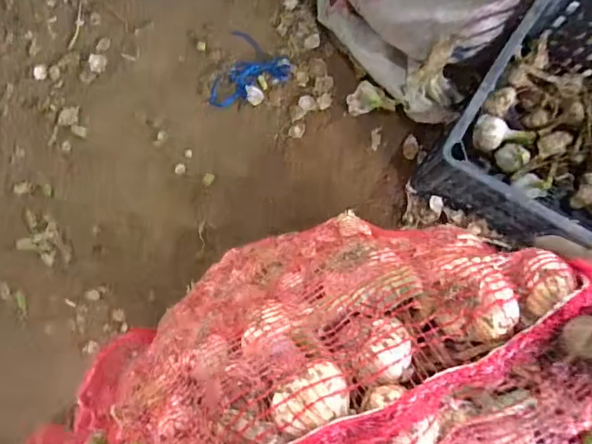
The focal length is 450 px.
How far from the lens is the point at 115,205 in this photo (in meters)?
0.84

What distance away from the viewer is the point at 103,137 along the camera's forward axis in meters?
0.84

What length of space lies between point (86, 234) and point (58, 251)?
66 mm

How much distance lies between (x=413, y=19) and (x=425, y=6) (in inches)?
1.41

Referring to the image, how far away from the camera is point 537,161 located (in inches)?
29.44

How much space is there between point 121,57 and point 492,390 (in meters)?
0.84

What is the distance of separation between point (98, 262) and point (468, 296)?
0.75 metres

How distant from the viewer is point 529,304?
277 millimetres

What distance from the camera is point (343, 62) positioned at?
0.82 m

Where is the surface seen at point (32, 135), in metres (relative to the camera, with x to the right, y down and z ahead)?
(-0.518, -0.170, 0.849)

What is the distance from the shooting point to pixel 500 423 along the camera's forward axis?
272 millimetres

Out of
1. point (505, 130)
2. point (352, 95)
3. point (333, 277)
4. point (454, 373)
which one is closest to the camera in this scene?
point (454, 373)

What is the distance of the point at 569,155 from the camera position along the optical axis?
2.478 ft

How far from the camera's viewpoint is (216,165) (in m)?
0.84

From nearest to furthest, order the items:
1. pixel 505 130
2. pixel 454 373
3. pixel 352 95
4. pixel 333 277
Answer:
pixel 454 373
pixel 333 277
pixel 505 130
pixel 352 95

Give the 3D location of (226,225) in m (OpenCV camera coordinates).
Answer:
(-0.130, 0.006, 0.835)

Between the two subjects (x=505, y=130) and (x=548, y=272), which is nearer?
(x=548, y=272)

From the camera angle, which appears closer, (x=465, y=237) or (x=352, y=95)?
(x=465, y=237)

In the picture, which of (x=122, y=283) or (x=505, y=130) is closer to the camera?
(x=505, y=130)

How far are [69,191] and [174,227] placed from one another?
0.22 m

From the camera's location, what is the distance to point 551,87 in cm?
75.0

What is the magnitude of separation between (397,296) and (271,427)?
10.6cm

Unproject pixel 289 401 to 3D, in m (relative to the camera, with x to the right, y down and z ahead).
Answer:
(-0.004, 0.099, 0.249)
